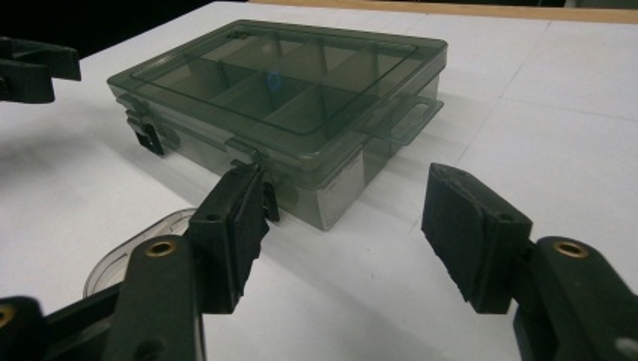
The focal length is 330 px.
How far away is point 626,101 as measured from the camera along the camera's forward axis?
7.94 inches

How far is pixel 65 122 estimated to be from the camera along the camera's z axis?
301mm

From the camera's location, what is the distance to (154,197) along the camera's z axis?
0.20 meters

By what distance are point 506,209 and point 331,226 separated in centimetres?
10.0

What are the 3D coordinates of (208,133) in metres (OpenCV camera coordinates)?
(-0.057, -0.025, 0.171)

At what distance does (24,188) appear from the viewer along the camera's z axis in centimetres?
23.2

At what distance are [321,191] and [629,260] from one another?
0.13 m

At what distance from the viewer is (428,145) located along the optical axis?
0.654 ft

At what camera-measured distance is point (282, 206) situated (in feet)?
0.57

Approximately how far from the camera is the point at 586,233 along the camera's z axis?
0.462 feet

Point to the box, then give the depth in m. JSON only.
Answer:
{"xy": [279, 83], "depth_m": 0.211}

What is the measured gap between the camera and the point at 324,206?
15.1cm

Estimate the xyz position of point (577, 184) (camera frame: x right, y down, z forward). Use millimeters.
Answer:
(128, 2, 161)

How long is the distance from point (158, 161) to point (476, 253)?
218 mm

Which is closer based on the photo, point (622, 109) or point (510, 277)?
point (510, 277)

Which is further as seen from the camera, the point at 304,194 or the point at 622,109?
the point at 622,109

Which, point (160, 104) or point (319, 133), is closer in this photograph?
point (319, 133)

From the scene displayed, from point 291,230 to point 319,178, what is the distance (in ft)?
0.14
